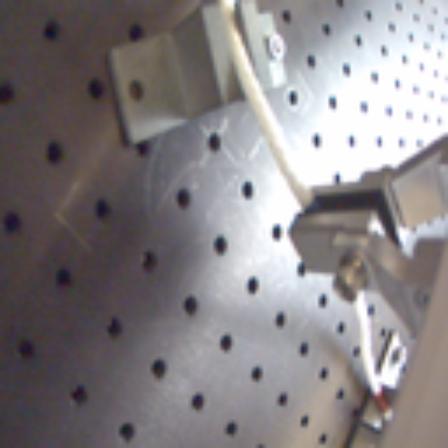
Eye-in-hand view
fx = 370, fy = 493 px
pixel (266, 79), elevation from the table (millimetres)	28
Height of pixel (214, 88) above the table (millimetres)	25
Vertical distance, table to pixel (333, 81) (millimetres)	0
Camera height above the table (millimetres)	134
